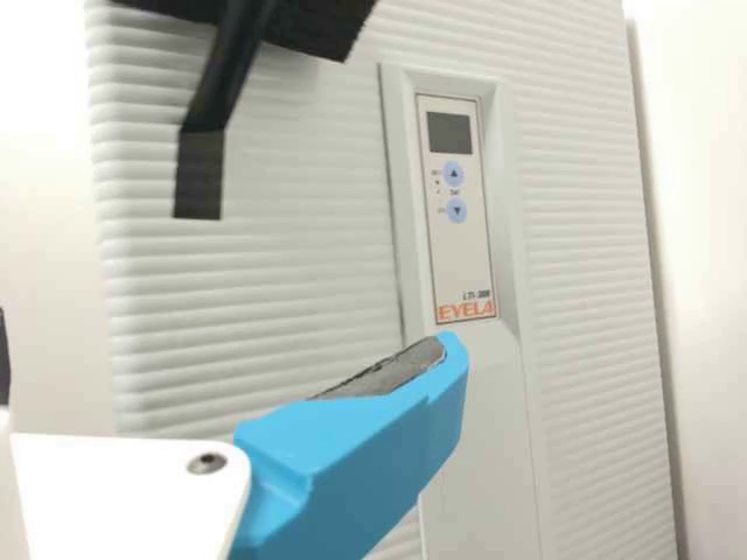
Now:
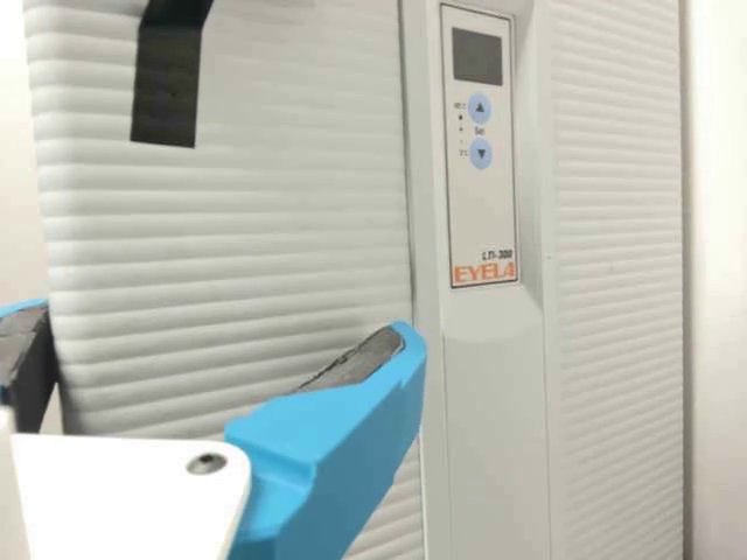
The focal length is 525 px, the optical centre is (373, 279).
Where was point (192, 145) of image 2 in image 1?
[219, 217]
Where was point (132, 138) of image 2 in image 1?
[174, 215]
